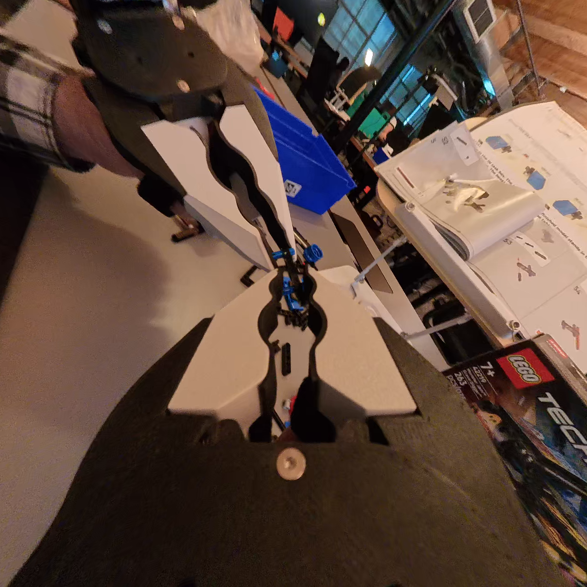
<question>what depth is pixel column 518, row 457 at
[A] 8.9in [B] 24.1in [C] 14.7in</question>
<answer>A</answer>
<question>Report the depth value at pixel column 73, row 70.
[A] 2.2in [B] 1.2in [C] 7.1in [D] 3.9in</question>
<answer>C</answer>
<question>which of pixel column 433, row 247 and pixel column 92, row 297 does the camera see from farther away
[A] pixel column 433, row 247 [B] pixel column 92, row 297</question>
<answer>A</answer>
